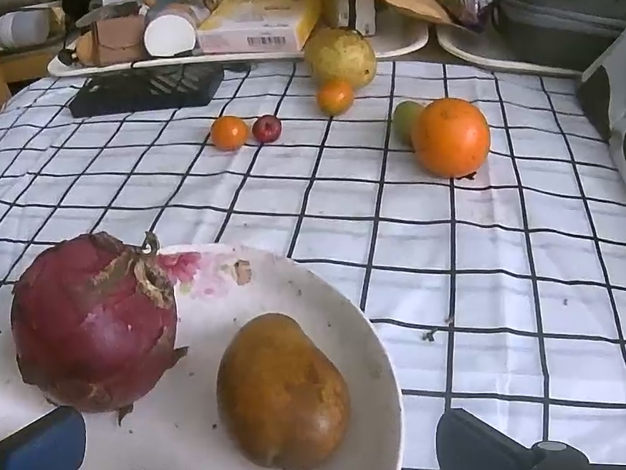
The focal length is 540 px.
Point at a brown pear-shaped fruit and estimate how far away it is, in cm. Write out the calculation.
Position in the image: (282, 393)
Endpoints: (233, 439), (327, 356)
Span in the image = √((327 - 233)² + (439 - 356)²) = 125 px
Real span ≈ 4.9 cm
Depth = focal length × real span / span in the image = 540 × 4.9 / 125 = 21.2 cm
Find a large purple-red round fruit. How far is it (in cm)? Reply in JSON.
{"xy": [94, 324], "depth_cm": 20.4}
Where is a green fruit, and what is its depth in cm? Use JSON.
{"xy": [407, 120], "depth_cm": 36.3}
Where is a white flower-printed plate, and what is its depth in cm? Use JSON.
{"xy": [383, 357], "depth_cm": 21.4}
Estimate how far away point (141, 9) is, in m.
0.51
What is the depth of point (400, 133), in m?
0.37
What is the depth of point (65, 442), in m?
0.12
